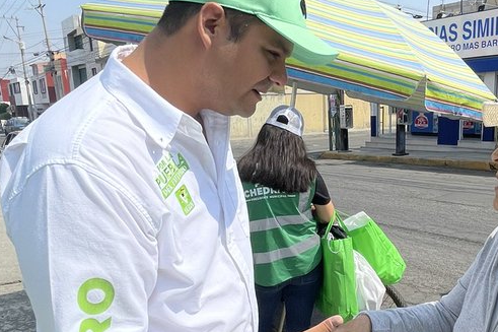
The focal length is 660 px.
Question: Please determine how far apart the striped umbrella at (345, 26) and the green plastic bag at (338, 274) are.
Answer: It comes to 0.94m.

